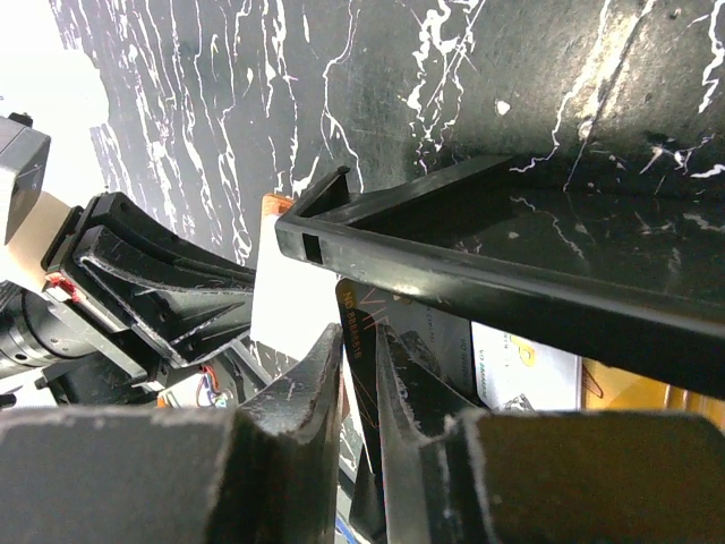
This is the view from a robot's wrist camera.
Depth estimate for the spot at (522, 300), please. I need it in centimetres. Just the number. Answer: 8.1
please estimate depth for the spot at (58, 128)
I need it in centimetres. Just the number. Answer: 56.9
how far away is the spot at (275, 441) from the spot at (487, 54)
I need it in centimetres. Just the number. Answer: 13.3
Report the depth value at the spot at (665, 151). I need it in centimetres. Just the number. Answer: 11.1
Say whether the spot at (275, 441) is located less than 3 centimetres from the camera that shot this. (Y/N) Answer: N.
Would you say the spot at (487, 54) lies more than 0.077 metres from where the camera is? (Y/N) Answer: Y.
